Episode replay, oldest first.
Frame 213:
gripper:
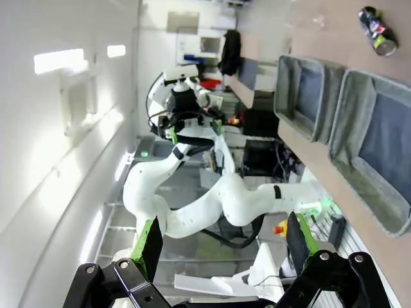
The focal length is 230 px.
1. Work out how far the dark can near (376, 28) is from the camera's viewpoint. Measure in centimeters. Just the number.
32.7
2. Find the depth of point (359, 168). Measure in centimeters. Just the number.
46.1
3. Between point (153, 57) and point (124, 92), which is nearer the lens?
point (124, 92)
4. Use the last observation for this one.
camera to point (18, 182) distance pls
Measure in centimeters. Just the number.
151.0
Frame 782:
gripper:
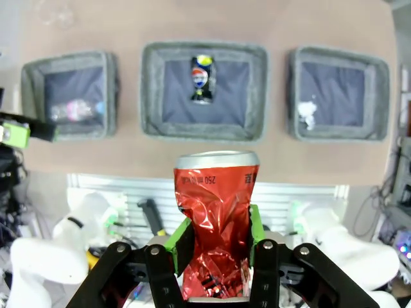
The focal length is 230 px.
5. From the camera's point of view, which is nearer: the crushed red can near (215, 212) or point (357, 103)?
crushed red can near (215, 212)
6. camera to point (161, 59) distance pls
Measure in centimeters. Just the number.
54.1
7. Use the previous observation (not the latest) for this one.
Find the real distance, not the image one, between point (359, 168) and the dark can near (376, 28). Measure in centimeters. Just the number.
31.2
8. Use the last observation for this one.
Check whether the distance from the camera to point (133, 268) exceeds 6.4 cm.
yes
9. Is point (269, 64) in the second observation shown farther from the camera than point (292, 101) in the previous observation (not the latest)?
no
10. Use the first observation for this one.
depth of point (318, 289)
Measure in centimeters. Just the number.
8.0
